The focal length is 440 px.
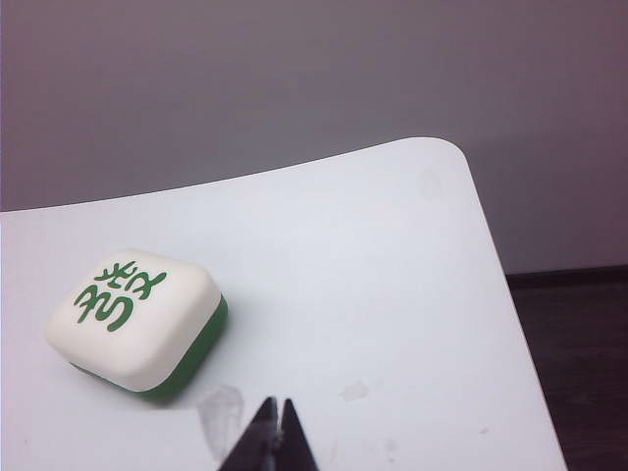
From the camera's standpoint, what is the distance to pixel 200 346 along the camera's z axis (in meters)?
0.308

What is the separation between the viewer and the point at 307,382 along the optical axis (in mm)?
291

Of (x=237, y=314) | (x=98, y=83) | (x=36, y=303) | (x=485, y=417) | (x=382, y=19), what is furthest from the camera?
(x=98, y=83)

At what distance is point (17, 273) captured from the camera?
1.445 ft

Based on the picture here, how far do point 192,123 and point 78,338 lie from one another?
1.966 ft

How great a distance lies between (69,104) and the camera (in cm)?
80.4

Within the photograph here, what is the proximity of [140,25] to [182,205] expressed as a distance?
39.6 centimetres

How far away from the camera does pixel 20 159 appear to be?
2.967 feet

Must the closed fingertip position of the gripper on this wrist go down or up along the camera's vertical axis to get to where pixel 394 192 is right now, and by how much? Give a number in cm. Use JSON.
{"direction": "up", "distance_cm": 7.5}

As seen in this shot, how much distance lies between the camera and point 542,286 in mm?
1215

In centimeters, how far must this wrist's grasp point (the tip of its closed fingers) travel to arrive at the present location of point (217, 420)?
21.1

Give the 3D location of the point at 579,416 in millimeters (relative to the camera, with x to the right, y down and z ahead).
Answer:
(576, 405, 992)

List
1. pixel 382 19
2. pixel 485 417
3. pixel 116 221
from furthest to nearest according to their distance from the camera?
1. pixel 382 19
2. pixel 116 221
3. pixel 485 417

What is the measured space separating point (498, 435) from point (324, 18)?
0.610m

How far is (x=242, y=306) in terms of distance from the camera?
34.9cm

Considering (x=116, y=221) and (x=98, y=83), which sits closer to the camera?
(x=116, y=221)

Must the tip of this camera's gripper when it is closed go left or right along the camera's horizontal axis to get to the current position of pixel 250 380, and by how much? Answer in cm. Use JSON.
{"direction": "left", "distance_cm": 3.7}

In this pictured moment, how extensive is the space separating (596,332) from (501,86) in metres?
0.744

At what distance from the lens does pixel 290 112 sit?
2.569 feet

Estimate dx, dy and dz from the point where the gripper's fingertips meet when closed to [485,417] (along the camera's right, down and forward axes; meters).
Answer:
(0.103, 0.067, 0.158)

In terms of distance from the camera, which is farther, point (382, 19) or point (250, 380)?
point (382, 19)

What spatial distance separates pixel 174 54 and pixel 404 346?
0.634 metres

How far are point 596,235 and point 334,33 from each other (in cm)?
69.6

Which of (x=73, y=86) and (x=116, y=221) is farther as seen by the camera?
(x=73, y=86)

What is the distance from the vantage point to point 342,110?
77.4 cm

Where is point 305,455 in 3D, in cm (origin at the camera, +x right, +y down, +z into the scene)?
(-0.2, 3.9, 7.9)

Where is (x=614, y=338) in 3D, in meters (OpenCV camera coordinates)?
(0.728, 0.256, 1.104)
